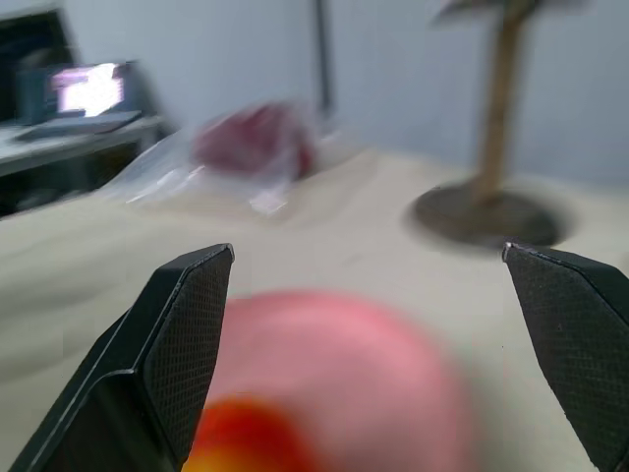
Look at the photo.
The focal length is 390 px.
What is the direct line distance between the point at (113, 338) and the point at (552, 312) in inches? 3.4 inches
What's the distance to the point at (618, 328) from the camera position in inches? 2.5 inches
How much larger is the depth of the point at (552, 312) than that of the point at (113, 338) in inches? 0.8 inches
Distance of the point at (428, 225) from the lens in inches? 15.9 inches
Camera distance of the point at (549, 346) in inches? 3.2 inches
